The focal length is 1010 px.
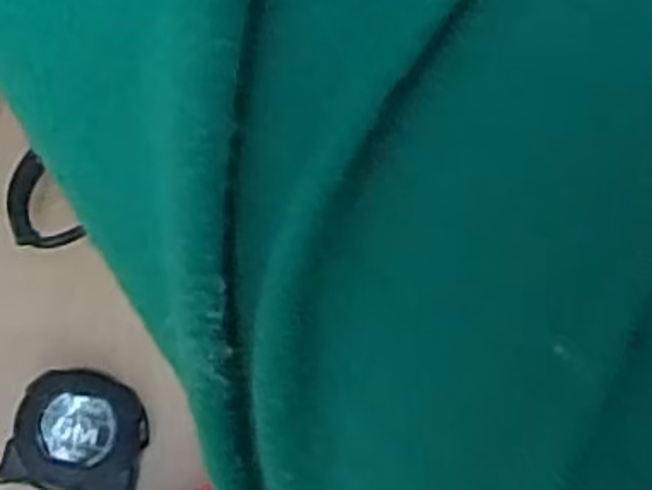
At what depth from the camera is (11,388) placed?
1.800 feet

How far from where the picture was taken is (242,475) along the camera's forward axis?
10.2cm

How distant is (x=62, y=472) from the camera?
499mm

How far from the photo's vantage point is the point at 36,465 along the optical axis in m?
0.498

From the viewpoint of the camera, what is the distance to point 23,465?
496 mm

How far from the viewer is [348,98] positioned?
0.254 feet

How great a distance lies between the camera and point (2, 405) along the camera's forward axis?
1.779 ft
